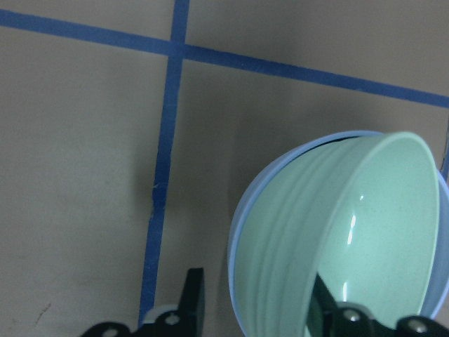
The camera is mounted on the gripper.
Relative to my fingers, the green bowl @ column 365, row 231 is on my right.
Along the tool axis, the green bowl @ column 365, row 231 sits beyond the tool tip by 8.7 cm.
